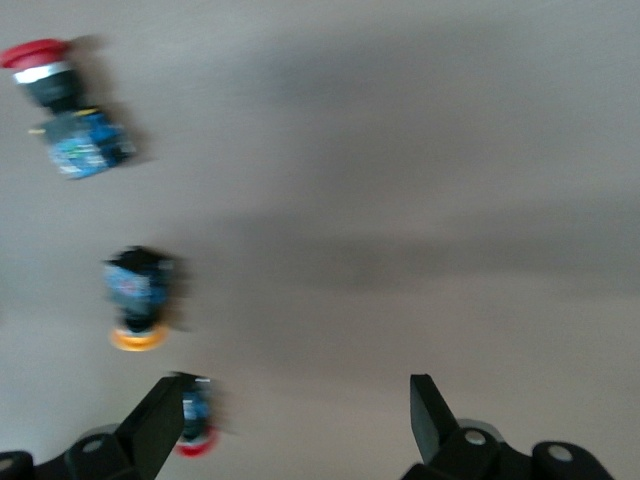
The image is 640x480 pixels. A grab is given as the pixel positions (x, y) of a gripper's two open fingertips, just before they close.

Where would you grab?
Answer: [[111, 256], [185, 285]]

